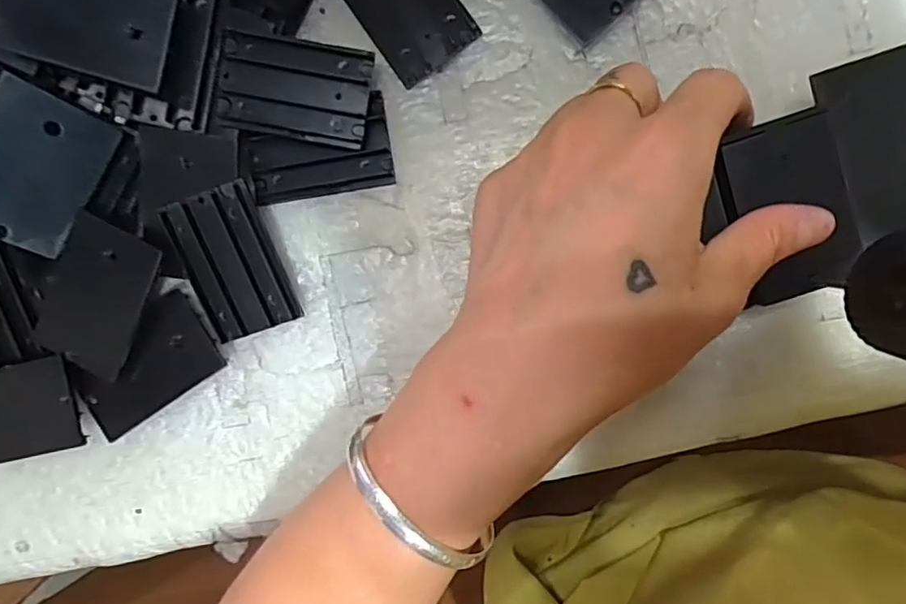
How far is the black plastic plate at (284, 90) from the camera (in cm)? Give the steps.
Edge pixels: (216, 78), (370, 105)
Actual size ≈ 5.8 cm
Size in pixels = √((370 - 216)² + (105 - 78)²) = 156 px
Focal length ≈ 600 px
Distance = focal length · actual size / size in pixels = 600 · 5.8 / 156 = 22.3 cm
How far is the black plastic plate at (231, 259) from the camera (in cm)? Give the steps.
Edge pixels: (200, 194), (261, 331)
Actual size ≈ 5.7 cm
Size in pixels = √((261 - 200)² + (331 - 194)²) = 150 px
Distance = focal length · actual size / size in pixels = 600 · 5.7 / 150 = 22.8 cm
